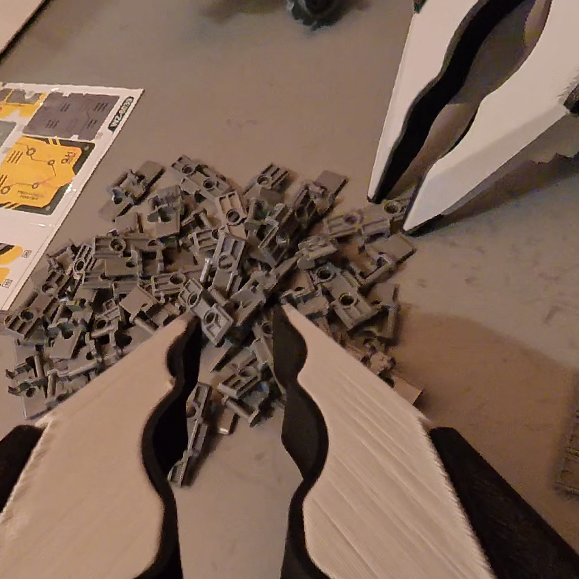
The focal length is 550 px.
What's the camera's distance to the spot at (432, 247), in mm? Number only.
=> 228
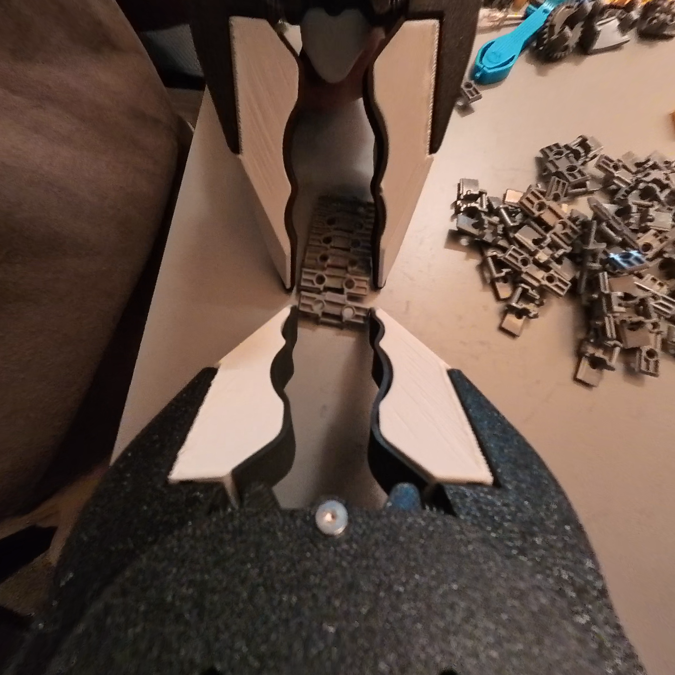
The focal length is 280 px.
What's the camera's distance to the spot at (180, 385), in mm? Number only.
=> 147
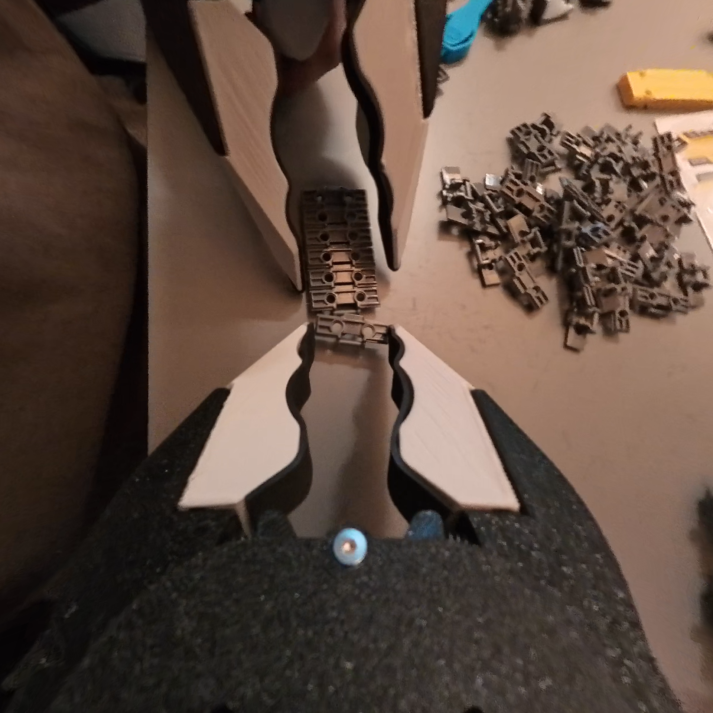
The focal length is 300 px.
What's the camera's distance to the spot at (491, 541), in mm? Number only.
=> 56
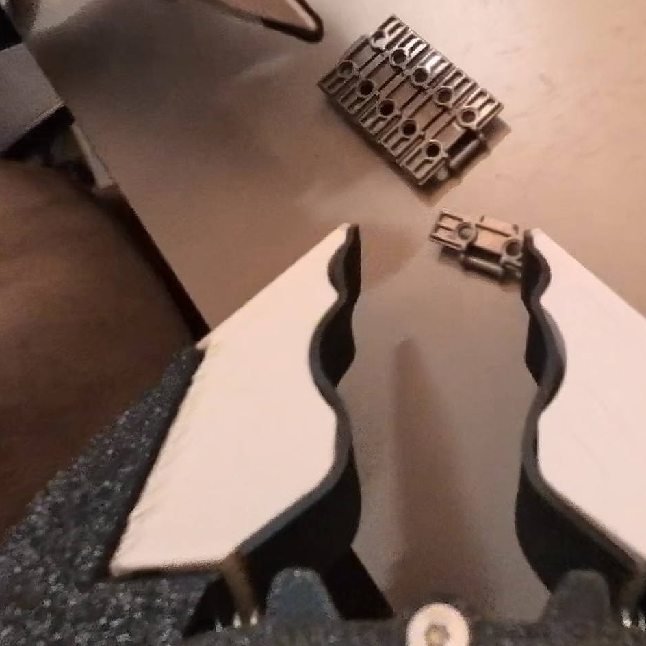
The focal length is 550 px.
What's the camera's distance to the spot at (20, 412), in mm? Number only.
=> 175
